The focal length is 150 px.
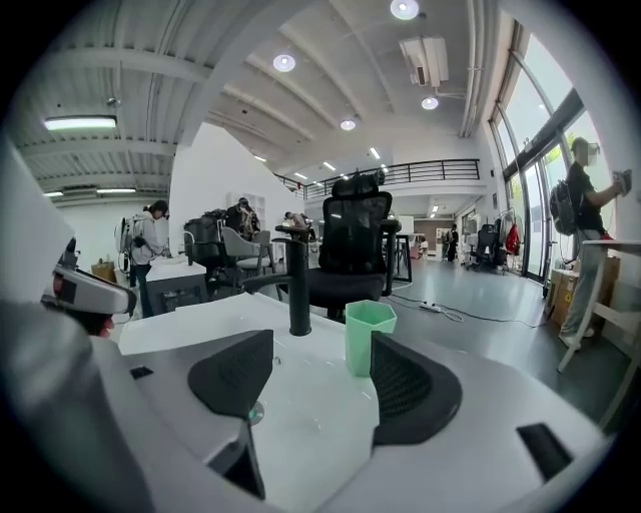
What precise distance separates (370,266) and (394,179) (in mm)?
5380

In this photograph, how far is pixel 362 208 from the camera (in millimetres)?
999

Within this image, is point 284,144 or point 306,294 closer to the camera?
point 306,294

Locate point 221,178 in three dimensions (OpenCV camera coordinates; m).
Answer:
(-2.143, -1.696, 2.702)

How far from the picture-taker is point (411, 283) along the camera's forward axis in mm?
2177

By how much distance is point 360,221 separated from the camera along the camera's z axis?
3.258ft

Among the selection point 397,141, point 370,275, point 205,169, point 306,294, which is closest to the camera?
point 306,294

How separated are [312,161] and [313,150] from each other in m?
0.514

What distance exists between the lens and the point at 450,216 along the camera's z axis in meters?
4.559

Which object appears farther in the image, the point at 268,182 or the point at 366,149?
the point at 366,149

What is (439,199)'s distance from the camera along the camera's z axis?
429.4 cm

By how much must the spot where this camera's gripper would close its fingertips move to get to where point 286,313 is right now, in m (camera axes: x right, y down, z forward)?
(-0.078, 0.083, 0.249)

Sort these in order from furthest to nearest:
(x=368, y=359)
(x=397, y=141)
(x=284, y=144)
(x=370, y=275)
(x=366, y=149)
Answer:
(x=284, y=144) > (x=366, y=149) > (x=397, y=141) > (x=370, y=275) > (x=368, y=359)

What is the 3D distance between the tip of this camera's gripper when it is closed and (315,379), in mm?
129

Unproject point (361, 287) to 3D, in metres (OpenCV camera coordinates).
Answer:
(0.175, 0.131, 0.655)

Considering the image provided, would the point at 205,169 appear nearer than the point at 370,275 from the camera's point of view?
No

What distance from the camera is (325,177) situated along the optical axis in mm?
6962

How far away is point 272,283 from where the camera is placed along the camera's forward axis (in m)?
0.243

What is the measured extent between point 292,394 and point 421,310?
1.564 meters

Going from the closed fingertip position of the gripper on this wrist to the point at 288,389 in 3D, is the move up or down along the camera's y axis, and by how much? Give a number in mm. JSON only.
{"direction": "down", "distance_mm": 115}

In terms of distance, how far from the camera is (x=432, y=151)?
3884mm

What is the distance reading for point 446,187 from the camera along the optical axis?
380.6 centimetres

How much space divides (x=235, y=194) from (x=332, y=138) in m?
5.056

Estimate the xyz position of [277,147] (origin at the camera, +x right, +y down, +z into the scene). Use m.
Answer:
(-2.076, -5.231, 6.149)

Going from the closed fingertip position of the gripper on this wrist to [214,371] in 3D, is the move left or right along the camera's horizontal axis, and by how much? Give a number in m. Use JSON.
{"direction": "left", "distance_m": 0.036}

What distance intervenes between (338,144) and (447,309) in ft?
22.632

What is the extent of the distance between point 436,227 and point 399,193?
5.969 feet
